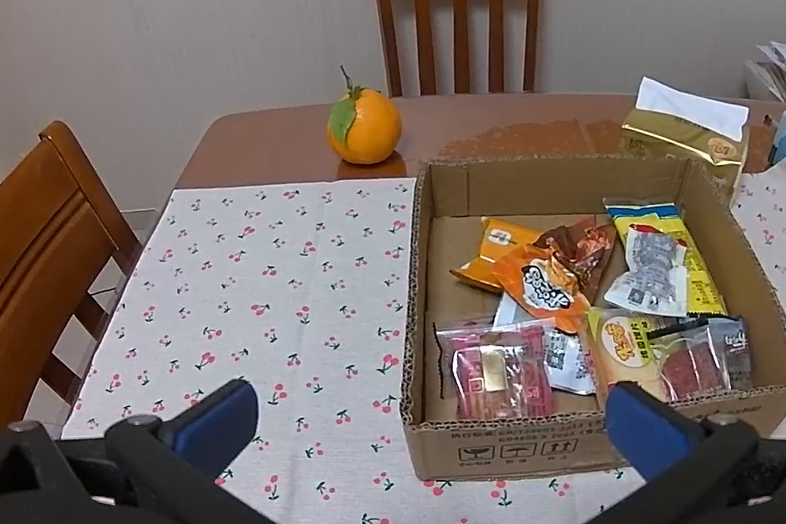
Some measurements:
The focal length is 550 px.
If the picture were reflected across its vertical centre line, is the orange fruit at 363,129 then to the right or left of the yellow bar?
=> right
If I put my fingers on the right side of the orange packet at 541,281, from the camera's view, are they between the orange packet at 541,281 and the orange fruit at 363,129?
=> no
If the yellow bar were turned to face the pink-red packet at 497,376, would it be facing to the left or right in the photo?
=> left
